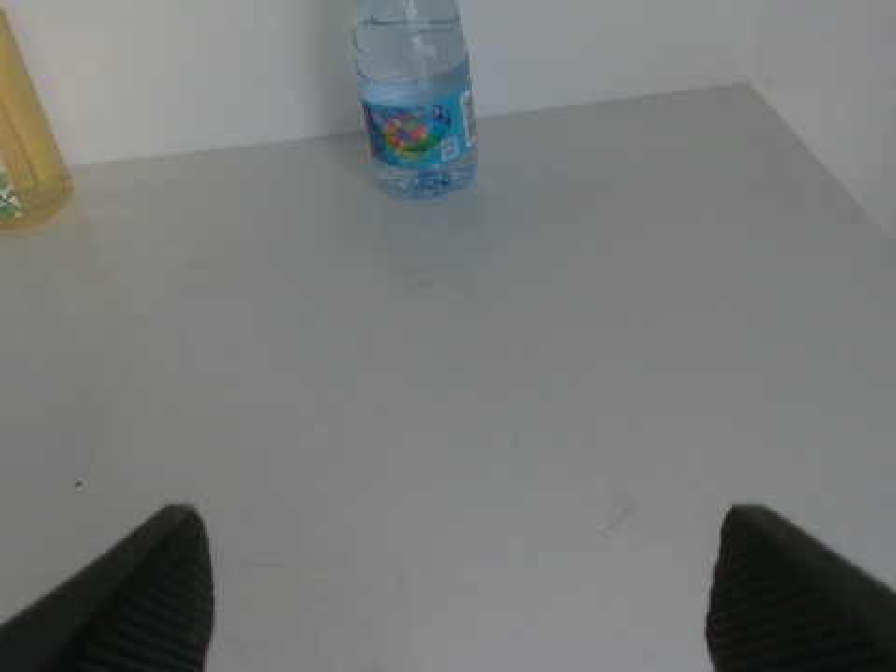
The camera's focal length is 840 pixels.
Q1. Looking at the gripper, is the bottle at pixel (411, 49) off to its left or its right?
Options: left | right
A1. left

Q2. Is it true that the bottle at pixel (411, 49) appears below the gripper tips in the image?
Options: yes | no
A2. no

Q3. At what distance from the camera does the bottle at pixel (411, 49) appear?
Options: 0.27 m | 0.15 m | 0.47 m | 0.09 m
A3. 0.47 m

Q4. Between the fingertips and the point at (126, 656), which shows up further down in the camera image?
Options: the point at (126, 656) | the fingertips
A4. the point at (126, 656)

